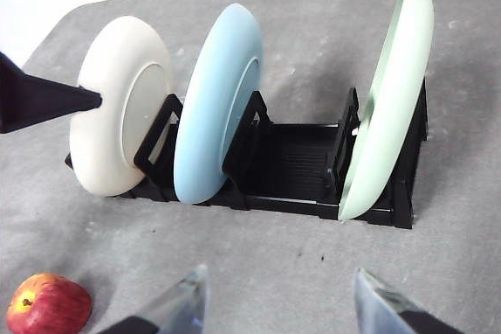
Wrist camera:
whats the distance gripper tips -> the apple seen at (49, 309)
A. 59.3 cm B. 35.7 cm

B

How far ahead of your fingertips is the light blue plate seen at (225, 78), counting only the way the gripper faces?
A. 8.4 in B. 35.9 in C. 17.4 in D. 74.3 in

A

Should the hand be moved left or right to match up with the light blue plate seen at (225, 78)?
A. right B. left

B

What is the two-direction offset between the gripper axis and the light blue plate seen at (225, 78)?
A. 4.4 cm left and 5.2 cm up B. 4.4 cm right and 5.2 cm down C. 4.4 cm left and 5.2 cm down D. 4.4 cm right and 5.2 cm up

A

